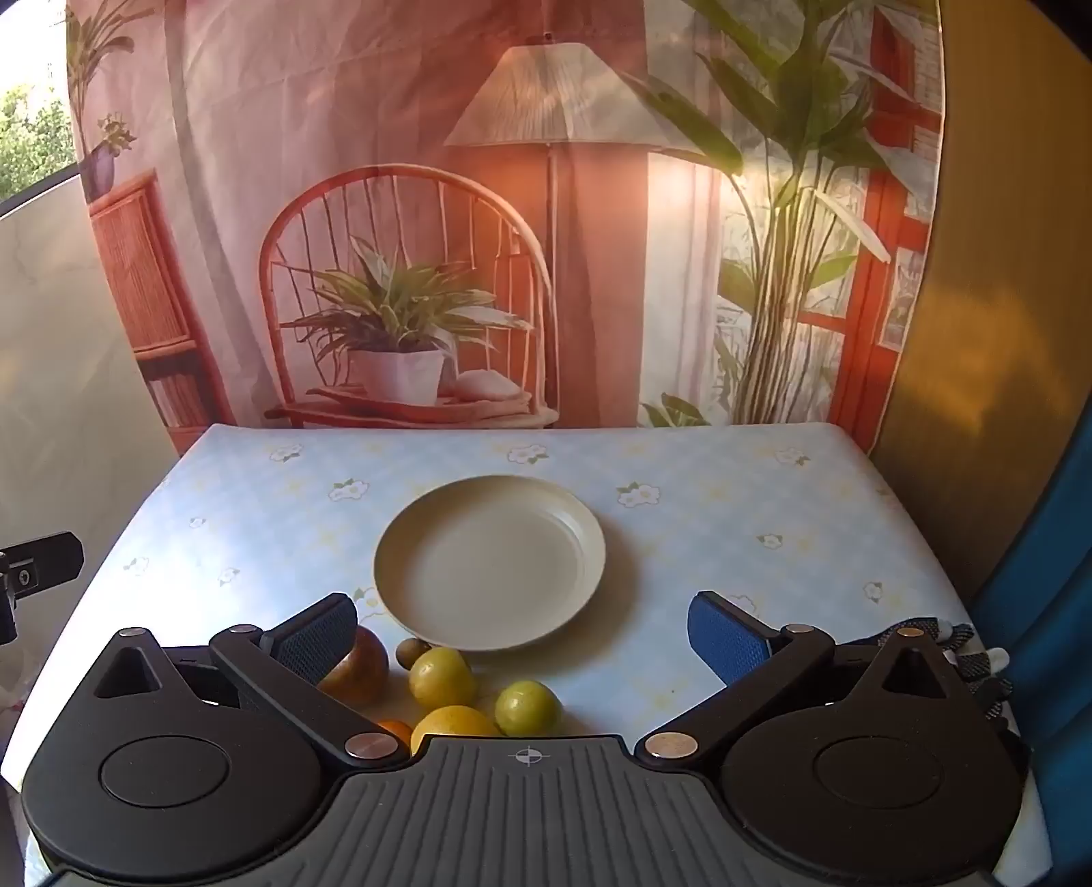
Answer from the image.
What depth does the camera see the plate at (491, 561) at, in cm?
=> 44.2cm.
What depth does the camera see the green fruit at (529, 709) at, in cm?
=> 29.2cm.
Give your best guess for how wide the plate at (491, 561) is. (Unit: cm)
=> 19.3cm.
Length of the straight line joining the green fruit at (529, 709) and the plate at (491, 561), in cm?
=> 16.9cm.
